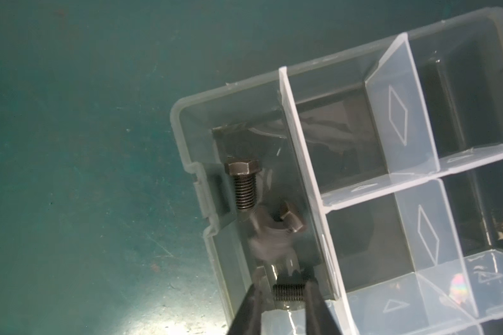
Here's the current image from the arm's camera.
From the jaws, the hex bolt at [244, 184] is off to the left as seen in the photo.
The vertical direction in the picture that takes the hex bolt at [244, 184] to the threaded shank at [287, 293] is down.
